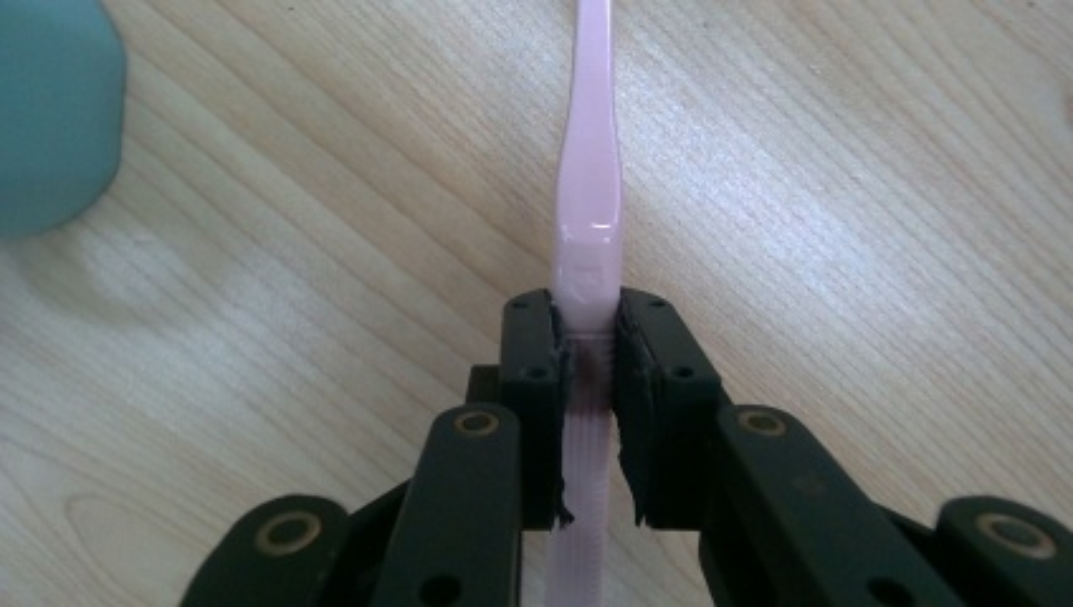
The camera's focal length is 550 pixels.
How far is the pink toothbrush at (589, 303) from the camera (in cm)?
9.2
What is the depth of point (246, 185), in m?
0.133
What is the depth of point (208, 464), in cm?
14.6
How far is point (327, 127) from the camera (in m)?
0.130
